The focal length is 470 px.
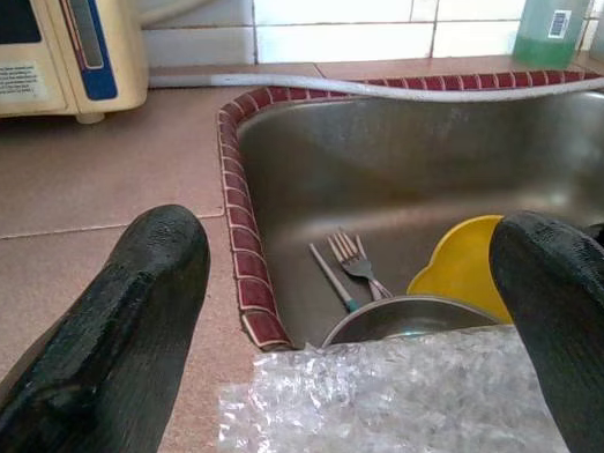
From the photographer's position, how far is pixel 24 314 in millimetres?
192

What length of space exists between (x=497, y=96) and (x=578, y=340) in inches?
15.78

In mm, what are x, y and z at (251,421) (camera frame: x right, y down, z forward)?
(-13, 49, 118)

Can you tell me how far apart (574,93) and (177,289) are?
1.592ft

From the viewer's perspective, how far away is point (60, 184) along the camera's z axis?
10.67 inches

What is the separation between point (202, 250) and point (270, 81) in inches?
13.07

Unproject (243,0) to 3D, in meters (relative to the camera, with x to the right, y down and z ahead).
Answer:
(-0.054, -0.209, 0.432)

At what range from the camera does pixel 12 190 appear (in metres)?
0.266

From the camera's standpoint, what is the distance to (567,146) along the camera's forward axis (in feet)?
1.550

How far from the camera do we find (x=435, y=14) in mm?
478

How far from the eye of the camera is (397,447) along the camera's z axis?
4.51 inches

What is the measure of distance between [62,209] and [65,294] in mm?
68

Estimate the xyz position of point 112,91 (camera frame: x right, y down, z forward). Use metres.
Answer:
(-0.118, -0.084, 0.298)

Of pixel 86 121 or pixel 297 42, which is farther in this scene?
pixel 297 42

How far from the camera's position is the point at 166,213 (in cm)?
9.6

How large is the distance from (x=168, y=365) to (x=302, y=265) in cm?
35.0

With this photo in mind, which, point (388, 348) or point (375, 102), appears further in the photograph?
point (375, 102)

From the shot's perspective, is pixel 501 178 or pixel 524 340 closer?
pixel 524 340

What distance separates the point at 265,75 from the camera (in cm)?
40.3

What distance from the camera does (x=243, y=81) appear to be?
1.315 ft

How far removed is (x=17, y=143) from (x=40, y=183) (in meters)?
0.058

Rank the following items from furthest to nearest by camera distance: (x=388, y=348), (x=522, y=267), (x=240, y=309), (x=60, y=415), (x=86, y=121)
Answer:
(x=86, y=121) > (x=240, y=309) > (x=388, y=348) > (x=522, y=267) > (x=60, y=415)

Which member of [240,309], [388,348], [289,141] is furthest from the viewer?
[289,141]
